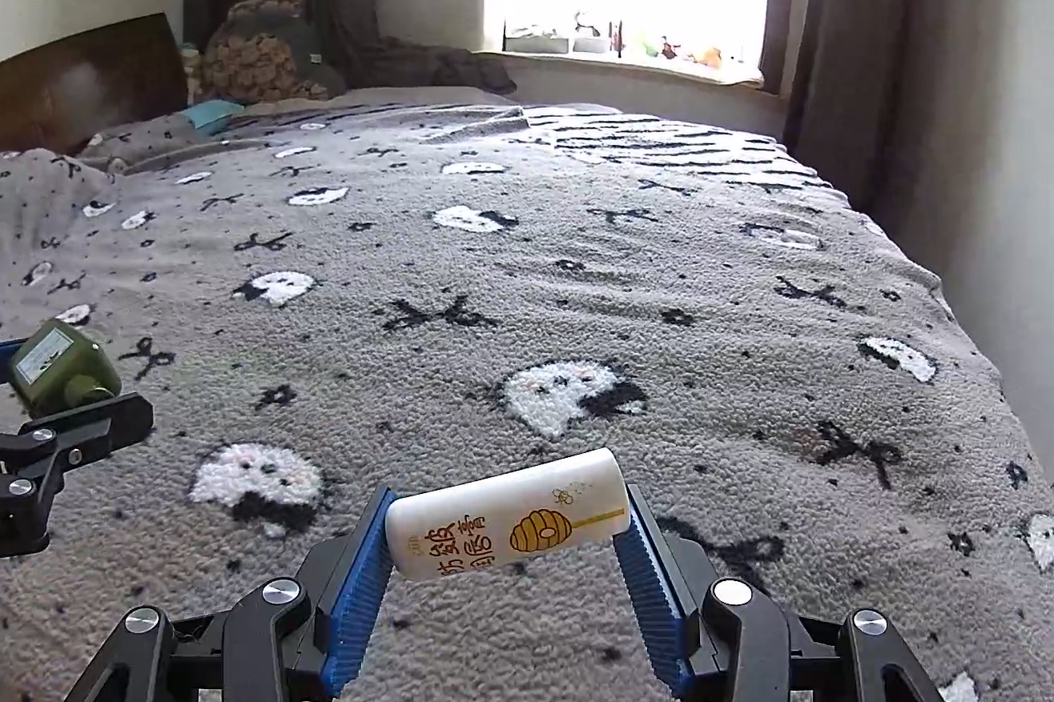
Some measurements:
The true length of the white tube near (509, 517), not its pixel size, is 5.0 centimeters.
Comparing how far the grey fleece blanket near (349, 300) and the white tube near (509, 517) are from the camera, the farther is the grey fleece blanket.
